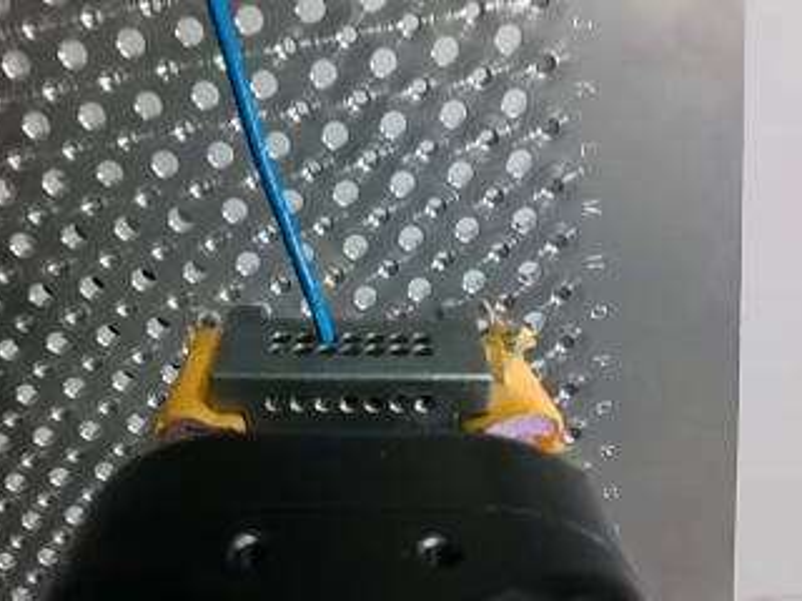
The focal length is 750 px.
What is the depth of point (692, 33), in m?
0.24
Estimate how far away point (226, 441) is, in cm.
8.5
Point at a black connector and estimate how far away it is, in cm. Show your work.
Position in the image: (347, 391)
Edges: (213, 366), (493, 382)
Apparent size = sqrt((493 - 213)^2 + (382 - 366)^2) = 280 px
Real size: about 4.5 cm
Distance from the camera = focal length * real size / apparent size = 750 * 4.5 / 280 = 12.1 cm
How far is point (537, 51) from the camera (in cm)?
24.1
